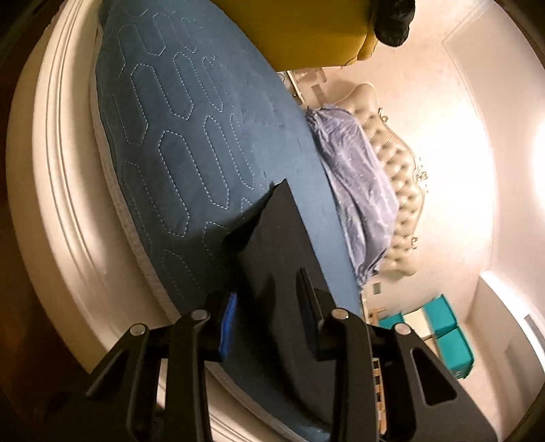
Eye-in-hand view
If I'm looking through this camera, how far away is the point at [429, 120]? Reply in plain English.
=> The estimated depth of the point at [429, 120] from the camera is 1.56 metres.
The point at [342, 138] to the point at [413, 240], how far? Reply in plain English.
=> From the point at [342, 138] to the point at [413, 240] it is 1.47 metres.
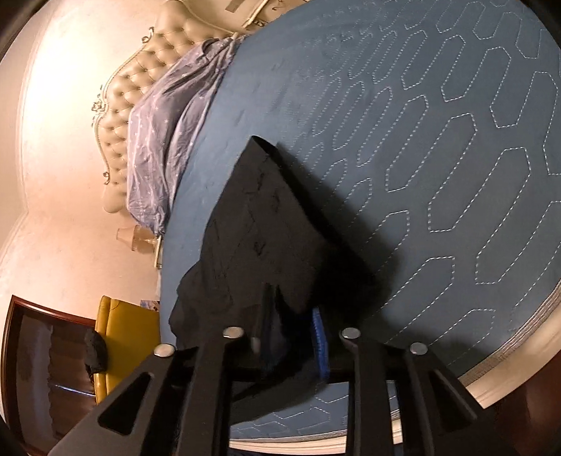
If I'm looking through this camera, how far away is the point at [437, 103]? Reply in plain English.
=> The estimated depth of the point at [437, 103] from the camera is 0.09 metres.
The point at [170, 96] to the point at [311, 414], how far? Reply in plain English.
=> From the point at [170, 96] to the point at [311, 414] it is 1.42 metres.
